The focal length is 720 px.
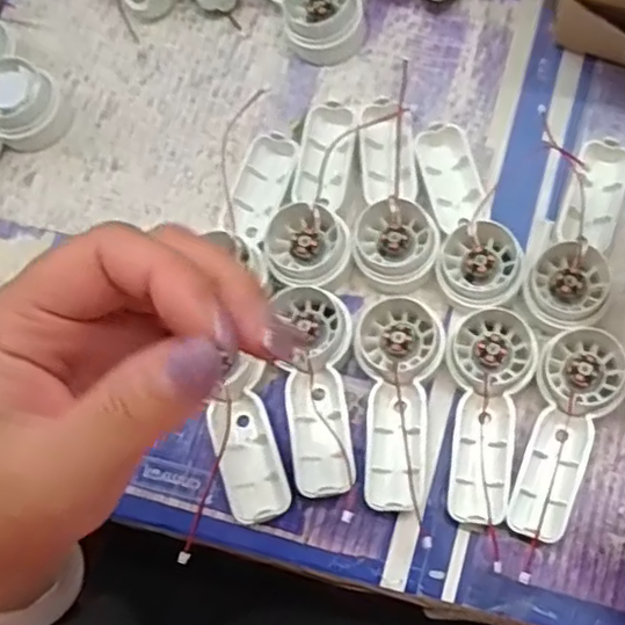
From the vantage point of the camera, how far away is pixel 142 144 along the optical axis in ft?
1.57

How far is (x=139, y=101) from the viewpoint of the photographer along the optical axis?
0.49 m

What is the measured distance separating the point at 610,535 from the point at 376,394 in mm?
141

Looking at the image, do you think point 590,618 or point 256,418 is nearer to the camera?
point 590,618

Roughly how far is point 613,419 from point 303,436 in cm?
16.6

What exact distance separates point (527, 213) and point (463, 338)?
8.9cm

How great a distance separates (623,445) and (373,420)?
132 mm

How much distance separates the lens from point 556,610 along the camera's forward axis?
327 mm

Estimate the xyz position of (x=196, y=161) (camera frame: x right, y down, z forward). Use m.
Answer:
(-0.063, -0.085, 0.470)

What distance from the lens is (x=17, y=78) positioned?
47.5cm

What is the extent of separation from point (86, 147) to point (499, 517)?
0.33m

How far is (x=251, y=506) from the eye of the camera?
1.231 feet

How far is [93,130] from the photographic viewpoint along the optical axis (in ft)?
1.60

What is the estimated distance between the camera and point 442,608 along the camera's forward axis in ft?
1.13

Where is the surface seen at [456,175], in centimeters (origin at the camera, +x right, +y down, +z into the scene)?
(8.6, -7.6, 42.1)

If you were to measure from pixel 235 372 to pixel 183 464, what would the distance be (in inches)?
2.26

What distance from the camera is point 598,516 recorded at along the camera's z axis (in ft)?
1.11

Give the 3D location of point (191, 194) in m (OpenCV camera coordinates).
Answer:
(-0.065, -0.065, 0.461)

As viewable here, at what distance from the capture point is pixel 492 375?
1.201 feet
